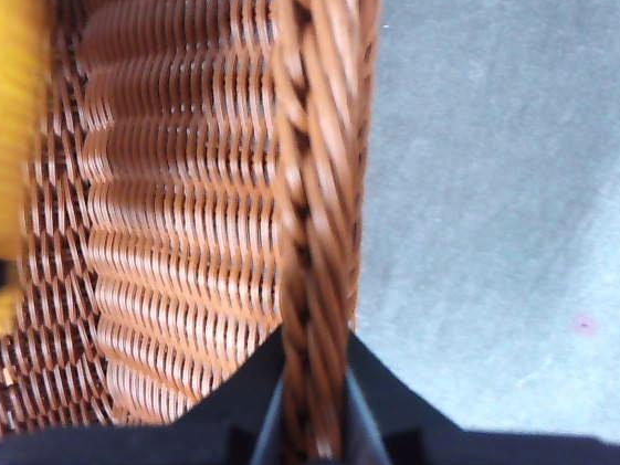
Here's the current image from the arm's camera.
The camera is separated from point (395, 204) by 0.279m.
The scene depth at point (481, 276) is 0.269m.
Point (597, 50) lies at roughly 0.242m from the camera.
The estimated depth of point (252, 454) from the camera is 0.061m.
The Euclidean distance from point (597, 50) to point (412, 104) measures 0.091m.
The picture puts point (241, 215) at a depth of 0.189m.
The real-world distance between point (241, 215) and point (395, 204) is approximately 0.117m.
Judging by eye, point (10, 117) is 0.199m from the camera.
